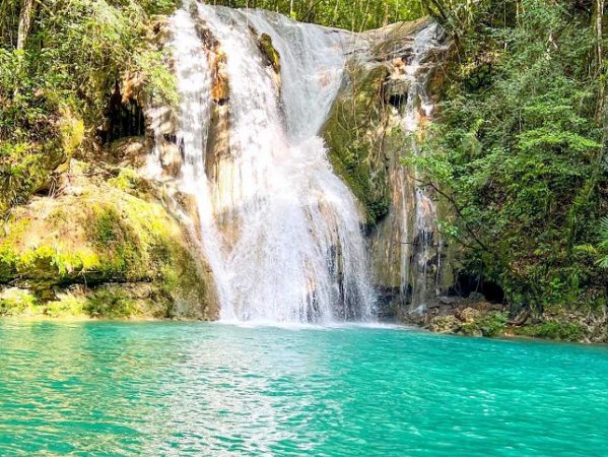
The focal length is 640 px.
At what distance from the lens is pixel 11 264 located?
16754mm

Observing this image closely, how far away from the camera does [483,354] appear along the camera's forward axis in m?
14.2

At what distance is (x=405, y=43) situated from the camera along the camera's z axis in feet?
89.9

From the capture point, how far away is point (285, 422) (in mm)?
6948

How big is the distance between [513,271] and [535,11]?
28.2ft

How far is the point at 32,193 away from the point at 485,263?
1427 centimetres

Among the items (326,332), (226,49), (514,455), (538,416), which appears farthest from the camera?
(226,49)

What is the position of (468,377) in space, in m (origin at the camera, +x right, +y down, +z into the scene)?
(2.74, 2.52, 11.01)

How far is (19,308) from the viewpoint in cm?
1634

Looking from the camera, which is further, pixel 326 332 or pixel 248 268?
pixel 248 268

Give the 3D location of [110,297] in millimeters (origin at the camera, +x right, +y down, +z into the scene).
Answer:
(-5598, 1962, 17824)

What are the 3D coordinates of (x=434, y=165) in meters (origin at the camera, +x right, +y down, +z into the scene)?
(3.88, -1.86, 20.30)

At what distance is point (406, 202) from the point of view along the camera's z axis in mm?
22862

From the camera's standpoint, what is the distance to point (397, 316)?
840 inches

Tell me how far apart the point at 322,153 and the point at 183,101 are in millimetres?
5762

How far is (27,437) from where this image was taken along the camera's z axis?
18.4 ft

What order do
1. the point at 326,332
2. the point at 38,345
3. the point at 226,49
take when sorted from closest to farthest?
the point at 38,345 < the point at 326,332 < the point at 226,49

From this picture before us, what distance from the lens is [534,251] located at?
20783mm

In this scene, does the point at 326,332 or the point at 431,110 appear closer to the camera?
the point at 326,332

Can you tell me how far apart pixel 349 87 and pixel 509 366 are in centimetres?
1624

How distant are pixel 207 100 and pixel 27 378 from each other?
16.3 meters

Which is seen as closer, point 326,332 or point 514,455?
point 514,455

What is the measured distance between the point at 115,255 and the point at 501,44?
53.6ft
